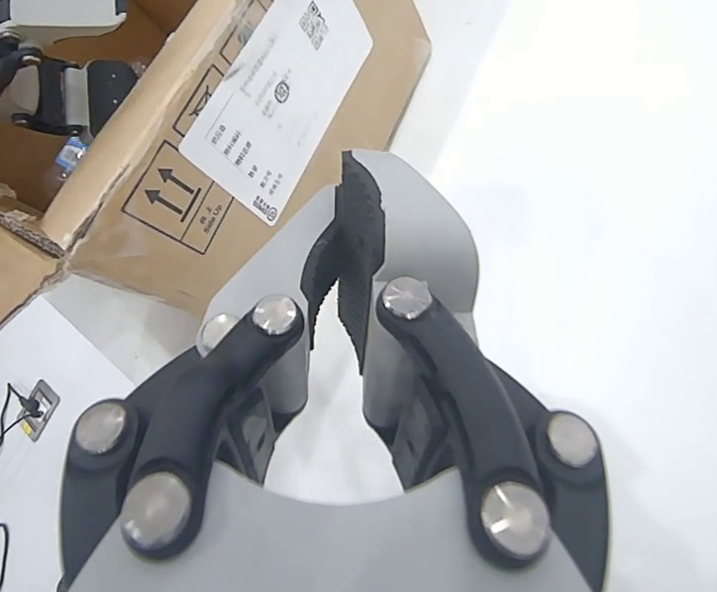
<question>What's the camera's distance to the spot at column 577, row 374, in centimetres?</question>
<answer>23.6 cm from the camera.</answer>
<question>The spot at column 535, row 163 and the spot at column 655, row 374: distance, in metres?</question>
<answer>Roughly 0.124 m.</answer>
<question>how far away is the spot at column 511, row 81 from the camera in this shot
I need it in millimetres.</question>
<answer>About 288 mm from the camera.</answer>
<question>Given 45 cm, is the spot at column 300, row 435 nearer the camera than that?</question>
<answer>Yes.</answer>
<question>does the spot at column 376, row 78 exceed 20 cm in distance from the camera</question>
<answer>Yes.</answer>
